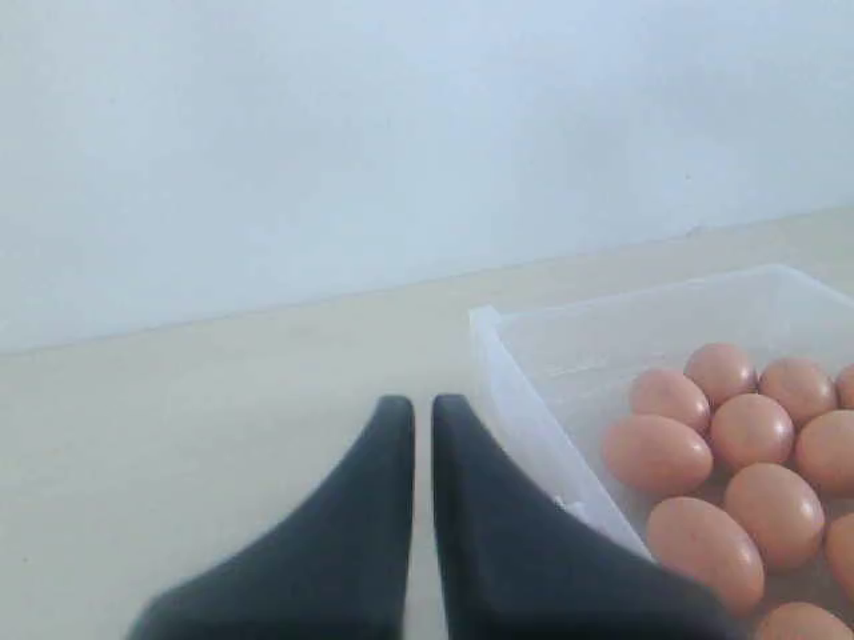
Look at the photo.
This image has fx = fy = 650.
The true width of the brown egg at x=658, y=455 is 55mm.
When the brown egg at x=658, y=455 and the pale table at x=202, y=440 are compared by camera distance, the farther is the pale table.
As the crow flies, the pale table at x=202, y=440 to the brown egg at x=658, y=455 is 294mm.
